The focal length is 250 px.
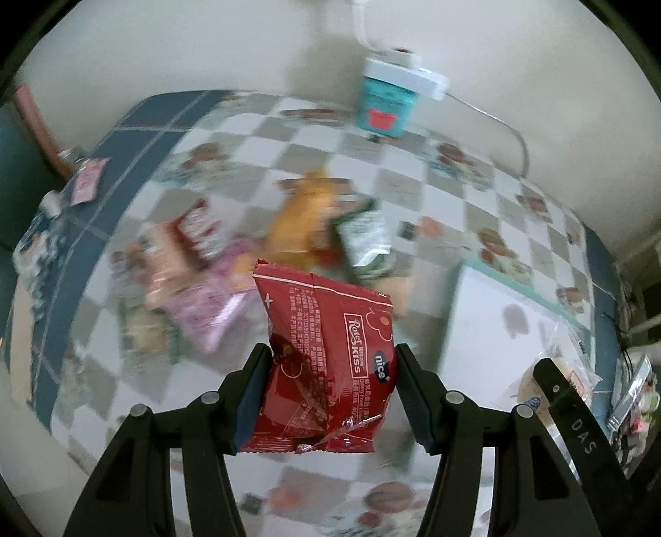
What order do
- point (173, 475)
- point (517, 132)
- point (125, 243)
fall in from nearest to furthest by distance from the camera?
point (173, 475) < point (125, 243) < point (517, 132)

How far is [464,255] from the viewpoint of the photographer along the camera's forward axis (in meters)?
0.283

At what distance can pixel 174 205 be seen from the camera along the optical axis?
0.886 feet

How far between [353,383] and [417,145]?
393 mm

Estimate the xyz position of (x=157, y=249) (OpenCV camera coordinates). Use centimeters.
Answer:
(-16.9, -3.4, 20.7)

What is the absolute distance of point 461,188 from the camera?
0.325 m

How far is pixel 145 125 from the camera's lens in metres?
0.332

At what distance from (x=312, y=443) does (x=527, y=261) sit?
1.241 feet

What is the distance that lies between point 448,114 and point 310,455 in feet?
1.696

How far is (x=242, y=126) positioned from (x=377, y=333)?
38.8 centimetres

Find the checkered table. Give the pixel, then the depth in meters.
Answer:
[288,136], 0.328 meters

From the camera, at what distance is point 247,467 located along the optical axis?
182 mm

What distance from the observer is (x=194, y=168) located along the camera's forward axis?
0.964ft

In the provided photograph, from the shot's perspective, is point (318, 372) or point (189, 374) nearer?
point (318, 372)

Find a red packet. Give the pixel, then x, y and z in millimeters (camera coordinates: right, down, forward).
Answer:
[326, 351], at (-1, 25, 92)

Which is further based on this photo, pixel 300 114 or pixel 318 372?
pixel 300 114

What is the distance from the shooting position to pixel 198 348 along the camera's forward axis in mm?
218

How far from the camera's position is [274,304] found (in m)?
0.094

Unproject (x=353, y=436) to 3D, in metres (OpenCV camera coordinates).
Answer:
(0.010, 0.063, 0.092)
